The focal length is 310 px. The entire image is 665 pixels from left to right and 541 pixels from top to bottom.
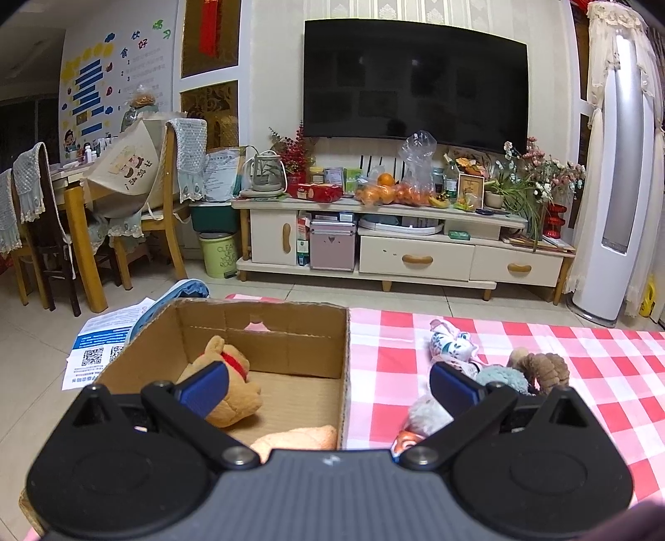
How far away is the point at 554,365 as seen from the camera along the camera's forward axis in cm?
27.4

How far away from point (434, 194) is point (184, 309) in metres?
1.265

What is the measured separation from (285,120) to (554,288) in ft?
5.437

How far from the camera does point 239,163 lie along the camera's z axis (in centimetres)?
148.2

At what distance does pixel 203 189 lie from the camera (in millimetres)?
1447

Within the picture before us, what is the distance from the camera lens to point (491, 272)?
1.325 meters

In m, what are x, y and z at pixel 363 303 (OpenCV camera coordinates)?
(0.143, 0.057, 1.365)

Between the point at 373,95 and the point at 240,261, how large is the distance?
3.498 feet

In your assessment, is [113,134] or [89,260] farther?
[113,134]

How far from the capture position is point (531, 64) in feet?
3.449

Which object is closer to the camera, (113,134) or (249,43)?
(249,43)

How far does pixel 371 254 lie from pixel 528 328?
3.153 feet

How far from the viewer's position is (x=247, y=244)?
1.478 meters

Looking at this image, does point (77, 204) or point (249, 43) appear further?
point (249, 43)

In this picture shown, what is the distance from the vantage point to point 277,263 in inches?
58.43

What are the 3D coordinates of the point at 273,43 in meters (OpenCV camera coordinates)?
(-0.306, -1.310, 1.229)

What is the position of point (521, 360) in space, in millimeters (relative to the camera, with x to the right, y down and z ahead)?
(218, 80, 301)

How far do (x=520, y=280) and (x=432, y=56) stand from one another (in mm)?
1189

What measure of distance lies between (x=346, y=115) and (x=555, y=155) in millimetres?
1164

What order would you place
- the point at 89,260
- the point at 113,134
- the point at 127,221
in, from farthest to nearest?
the point at 113,134 > the point at 127,221 > the point at 89,260

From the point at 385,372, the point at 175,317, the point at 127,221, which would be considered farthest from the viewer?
the point at 127,221

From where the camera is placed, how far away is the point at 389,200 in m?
1.285

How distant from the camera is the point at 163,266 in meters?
1.731
